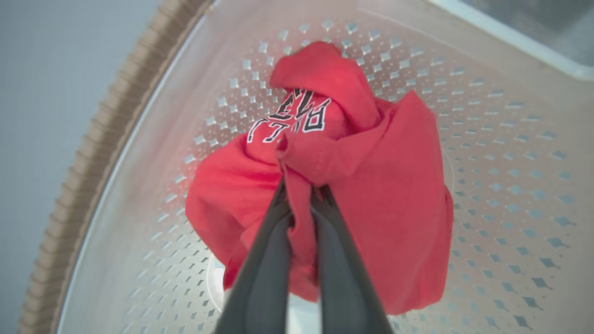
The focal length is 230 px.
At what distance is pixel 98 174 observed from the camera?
82 mm

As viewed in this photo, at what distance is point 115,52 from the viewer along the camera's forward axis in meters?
0.230

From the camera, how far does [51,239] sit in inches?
2.96

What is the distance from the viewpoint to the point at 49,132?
23.1 cm

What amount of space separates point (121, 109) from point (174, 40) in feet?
0.106

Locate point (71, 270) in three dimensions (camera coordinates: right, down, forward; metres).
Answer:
(-0.088, 0.043, 0.083)

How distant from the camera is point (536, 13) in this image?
20.5 cm

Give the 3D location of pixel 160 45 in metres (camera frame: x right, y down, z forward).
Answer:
(-0.051, -0.043, 0.082)

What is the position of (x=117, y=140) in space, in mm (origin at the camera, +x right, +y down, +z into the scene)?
(-68, -8, 84)

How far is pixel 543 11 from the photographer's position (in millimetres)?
205

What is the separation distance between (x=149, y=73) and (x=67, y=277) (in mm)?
85

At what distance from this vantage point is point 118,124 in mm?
82

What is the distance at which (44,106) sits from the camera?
0.758ft

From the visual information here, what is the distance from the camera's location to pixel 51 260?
0.077 meters

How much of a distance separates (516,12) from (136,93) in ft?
1.032

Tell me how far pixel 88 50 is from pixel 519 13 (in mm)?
435
